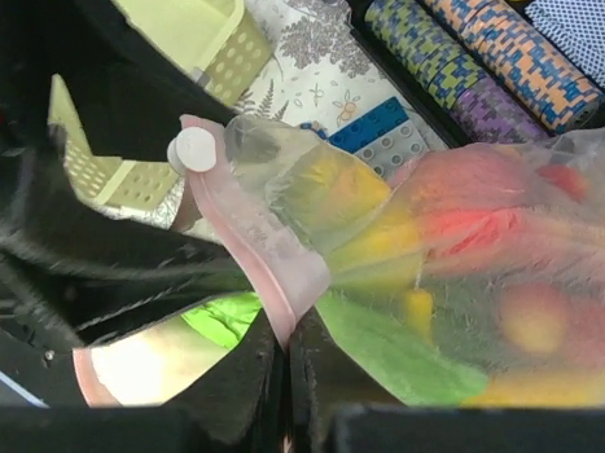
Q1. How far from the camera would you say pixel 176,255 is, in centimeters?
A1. Its depth is about 17.1 cm.

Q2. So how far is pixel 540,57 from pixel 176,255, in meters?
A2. Best guess: 0.319 m.

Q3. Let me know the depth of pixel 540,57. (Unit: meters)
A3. It's roughly 0.385 m from the lens.

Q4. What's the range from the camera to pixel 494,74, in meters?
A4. Looks like 0.413 m.

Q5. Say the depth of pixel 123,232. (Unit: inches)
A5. The camera is 6.1 in from pixel 123,232.

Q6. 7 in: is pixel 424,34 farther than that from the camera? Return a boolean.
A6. True

